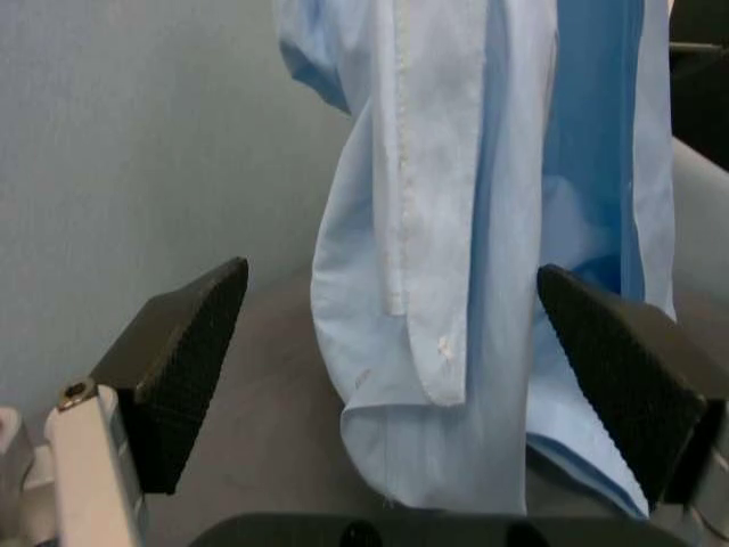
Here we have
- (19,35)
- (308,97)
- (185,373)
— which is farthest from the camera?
(308,97)

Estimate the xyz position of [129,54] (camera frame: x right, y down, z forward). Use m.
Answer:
(-0.236, -0.169, 0.372)

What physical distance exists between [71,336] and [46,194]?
0.371ft

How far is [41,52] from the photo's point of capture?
32.4cm

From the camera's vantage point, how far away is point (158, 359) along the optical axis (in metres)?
0.08

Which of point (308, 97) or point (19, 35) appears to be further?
point (308, 97)

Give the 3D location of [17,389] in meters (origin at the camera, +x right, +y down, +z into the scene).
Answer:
(-0.339, 0.084, 0.361)

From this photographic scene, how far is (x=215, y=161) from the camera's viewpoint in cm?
46.4

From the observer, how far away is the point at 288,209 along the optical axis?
565 millimetres

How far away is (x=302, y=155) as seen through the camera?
0.56m

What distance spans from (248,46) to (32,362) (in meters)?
0.35

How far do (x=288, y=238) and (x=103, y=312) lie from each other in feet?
0.83

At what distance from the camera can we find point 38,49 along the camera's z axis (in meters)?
0.32

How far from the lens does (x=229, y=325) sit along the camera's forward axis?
11.1 cm

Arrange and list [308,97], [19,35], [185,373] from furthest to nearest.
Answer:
[308,97], [19,35], [185,373]

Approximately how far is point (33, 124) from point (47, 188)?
1.71 inches

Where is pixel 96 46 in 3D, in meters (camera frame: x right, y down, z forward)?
(-0.255, -0.165, 0.351)

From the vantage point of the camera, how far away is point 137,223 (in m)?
0.41

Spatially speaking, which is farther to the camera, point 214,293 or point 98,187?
point 98,187

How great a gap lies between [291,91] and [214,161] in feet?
0.45

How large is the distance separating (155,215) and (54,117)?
0.373 feet

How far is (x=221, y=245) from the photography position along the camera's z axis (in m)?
0.49

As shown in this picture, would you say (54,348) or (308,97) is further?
(308,97)
